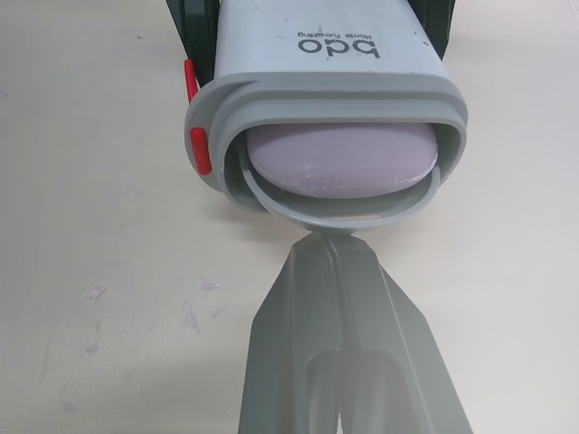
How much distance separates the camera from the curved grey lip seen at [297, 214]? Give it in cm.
About 8.4 cm.
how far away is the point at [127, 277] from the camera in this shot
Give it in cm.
About 11.0 cm.
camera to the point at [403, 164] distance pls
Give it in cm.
About 8.6 cm.
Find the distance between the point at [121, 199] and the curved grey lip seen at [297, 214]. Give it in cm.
About 7.1 cm.
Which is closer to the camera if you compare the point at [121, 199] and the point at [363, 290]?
The point at [363, 290].
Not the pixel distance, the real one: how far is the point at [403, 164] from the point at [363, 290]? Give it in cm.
About 3.6 cm.
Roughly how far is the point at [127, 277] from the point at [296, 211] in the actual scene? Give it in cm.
About 6.1 cm.
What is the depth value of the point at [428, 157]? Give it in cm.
About 8.8 cm.
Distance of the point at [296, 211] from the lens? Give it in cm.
About 8.6 cm.
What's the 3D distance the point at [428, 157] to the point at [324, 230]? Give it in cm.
About 3.2 cm.
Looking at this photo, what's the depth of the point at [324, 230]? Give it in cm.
About 8.5 cm.
